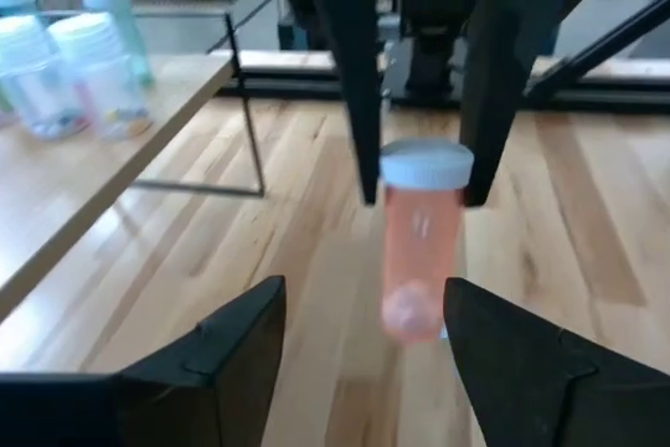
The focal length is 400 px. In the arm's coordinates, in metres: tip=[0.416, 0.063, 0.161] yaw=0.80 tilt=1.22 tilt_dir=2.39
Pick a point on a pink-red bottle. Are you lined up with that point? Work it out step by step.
Pink-red bottle: at (424, 242)
Spot straight below the gripper: below the picture
Gap right in the picture: about 0.017 m
Gap up in the picture: about 0.020 m
Picture right, in the arm's axes = (cos(yaw), sin(yaw)) = (cos(0.80), sin(0.80)) = (0.697, 0.717)
Picture up, in the arm's axes = (-sin(yaw), cos(yaw)) = (-0.717, 0.697)
Move = gap right * picture right + gap up * picture up = 0.017 * (0.697, 0.717) + 0.020 * (-0.717, 0.697) = (-0.002, 0.026) m
Target = tip + move = (0.416, 0.063) + (-0.002, 0.026) = (0.414, 0.089) m
Distance to move = sqrt((-0.002)^2 + 0.026^2) = 0.026 m
Lined up (within 0.02 m)? 0.026 >= 0.02, so no
